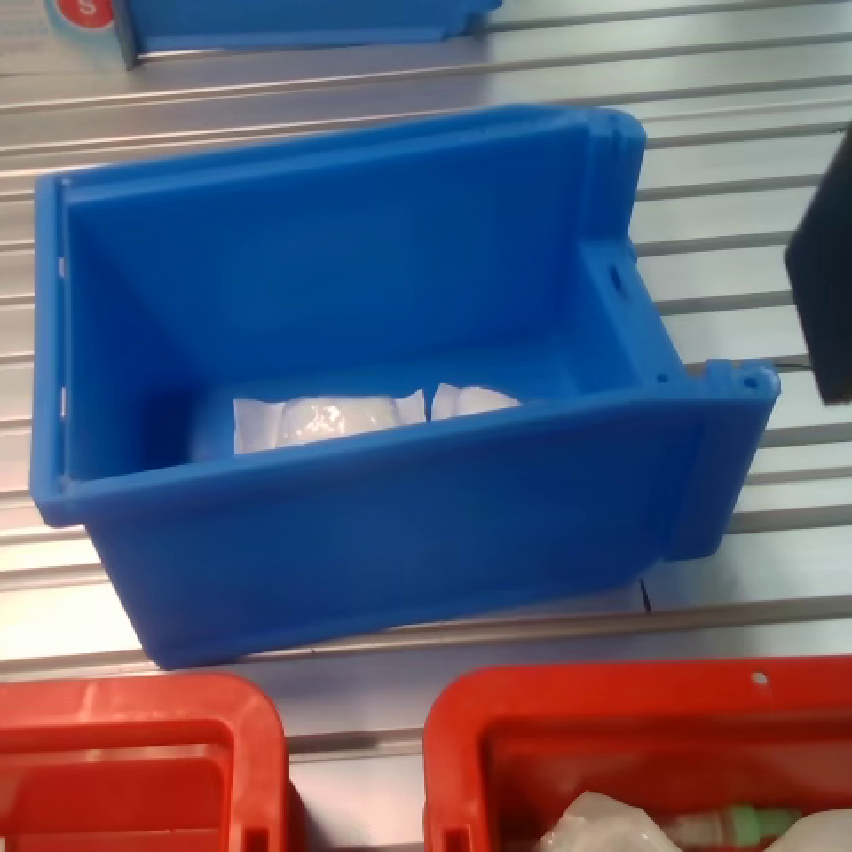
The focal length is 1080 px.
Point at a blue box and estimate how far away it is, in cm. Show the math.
Pixel: (410, 256)
Edges: (359, 131), (432, 617)
Apparent size = sqrt((432 - 359)**2 + (617 - 131)**2) = 491 px
Actual size ~ 18.8 cm
Depth = focal length * actual size / apparent size = 1080 * 18.8 / 491 = 41.4 cm
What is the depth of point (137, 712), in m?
0.320
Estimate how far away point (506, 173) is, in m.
0.427
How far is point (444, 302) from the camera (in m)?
0.479
